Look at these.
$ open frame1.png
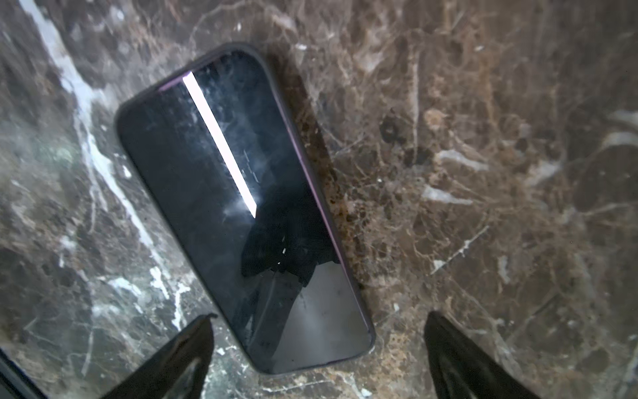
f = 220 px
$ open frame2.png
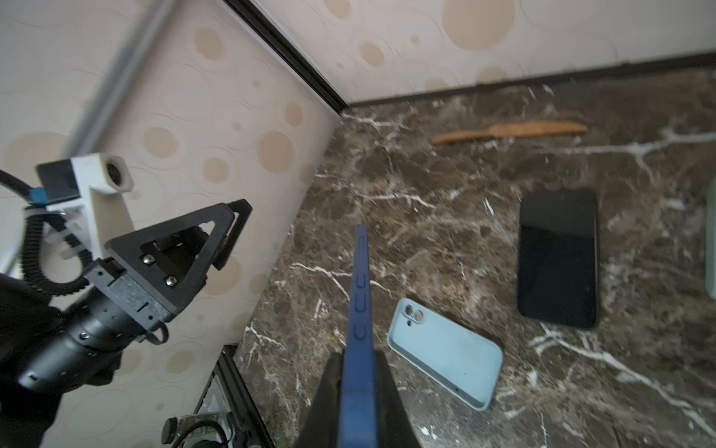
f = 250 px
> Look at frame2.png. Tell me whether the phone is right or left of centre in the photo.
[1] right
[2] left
[1]
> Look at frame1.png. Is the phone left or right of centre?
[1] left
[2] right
[1]
